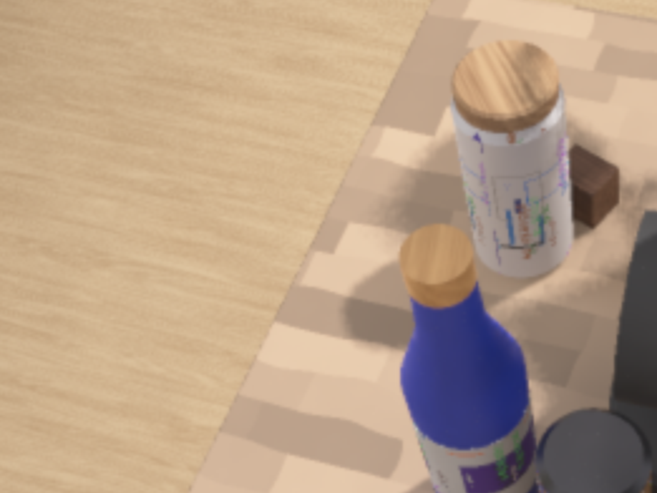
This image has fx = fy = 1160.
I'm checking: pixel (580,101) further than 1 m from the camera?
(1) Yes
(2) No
2
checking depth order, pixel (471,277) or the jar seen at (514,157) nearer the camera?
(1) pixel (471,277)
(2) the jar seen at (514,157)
1
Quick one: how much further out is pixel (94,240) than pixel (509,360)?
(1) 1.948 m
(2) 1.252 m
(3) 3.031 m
2
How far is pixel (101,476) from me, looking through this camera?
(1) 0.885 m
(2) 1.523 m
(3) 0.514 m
2
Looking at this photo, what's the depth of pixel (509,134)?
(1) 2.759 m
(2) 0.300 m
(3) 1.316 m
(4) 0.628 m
4
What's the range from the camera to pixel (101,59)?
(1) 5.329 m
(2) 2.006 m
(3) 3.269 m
2
